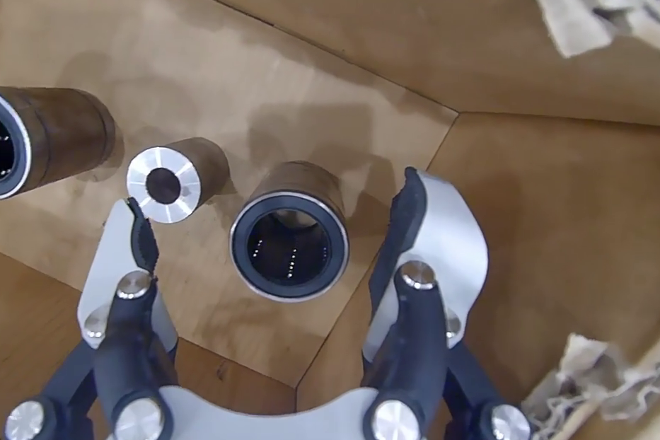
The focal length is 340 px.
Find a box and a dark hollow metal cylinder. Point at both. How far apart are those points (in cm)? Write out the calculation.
Box: pixel (356, 5), depth ≈ 9.2 cm
Dark hollow metal cylinder: pixel (51, 119), depth ≈ 15.7 cm
Difference in the image plane ≈ 13.2 cm
Depth difference = 15.7 - 9.2 = 6.5 cm
Straight-line distance = √(difference in the image plane² + depth difference²) = √(13.2² + 6.5²) = 14.7 cm
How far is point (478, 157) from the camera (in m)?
0.15
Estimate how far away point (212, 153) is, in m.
0.19
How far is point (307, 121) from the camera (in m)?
0.20
